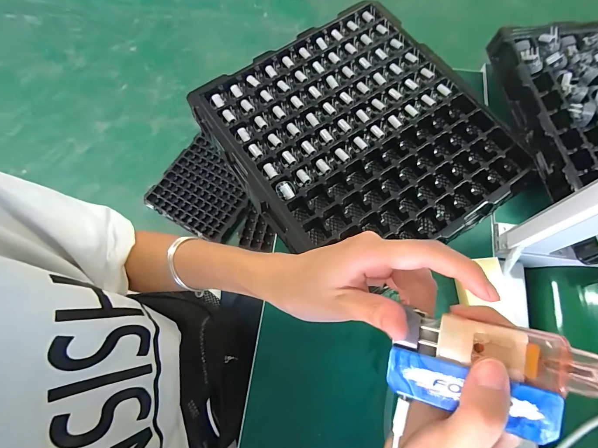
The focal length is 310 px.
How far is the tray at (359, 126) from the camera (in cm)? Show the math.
Endpoints: (298, 34), (444, 242)
Real size ≈ 36.8 cm
Size in the image = √((444 − 298)² + (242 − 34)²) = 254 px
Distance from the camera = focal length × real size ÷ size in the image = 310 × 36.8 ÷ 254 = 44.9 cm
